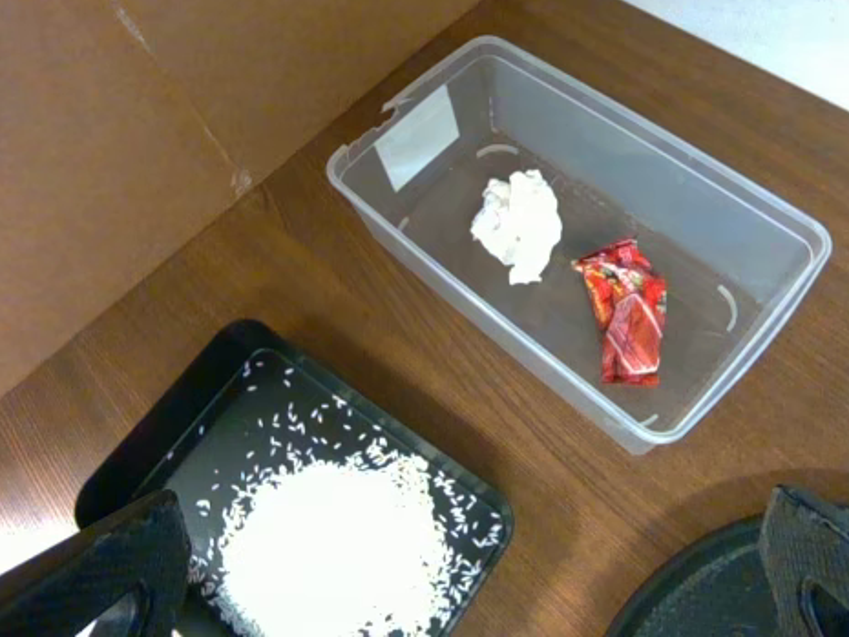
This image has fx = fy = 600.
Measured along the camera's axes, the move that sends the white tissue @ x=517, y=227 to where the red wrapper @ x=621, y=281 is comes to 7.5 cm right, 4.6 cm down and 4.1 cm back.
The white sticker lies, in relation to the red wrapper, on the left side of it in the image.
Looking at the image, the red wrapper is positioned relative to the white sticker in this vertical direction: down.
